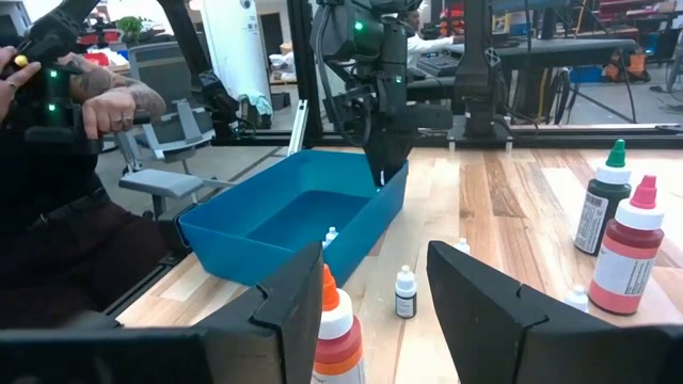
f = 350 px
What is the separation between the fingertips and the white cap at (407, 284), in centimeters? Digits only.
20.4
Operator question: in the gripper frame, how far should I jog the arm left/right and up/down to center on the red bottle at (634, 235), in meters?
right 0.214 / down 0.066
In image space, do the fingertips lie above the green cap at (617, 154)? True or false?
False
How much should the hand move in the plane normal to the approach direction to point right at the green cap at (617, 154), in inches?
right 10.0 / down 1.0
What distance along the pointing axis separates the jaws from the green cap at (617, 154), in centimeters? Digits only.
22.6
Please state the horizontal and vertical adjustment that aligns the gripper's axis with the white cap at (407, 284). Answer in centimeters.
right 4.6 / down 12.2
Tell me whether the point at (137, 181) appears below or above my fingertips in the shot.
Above
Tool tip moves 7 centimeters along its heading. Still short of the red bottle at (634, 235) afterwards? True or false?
True
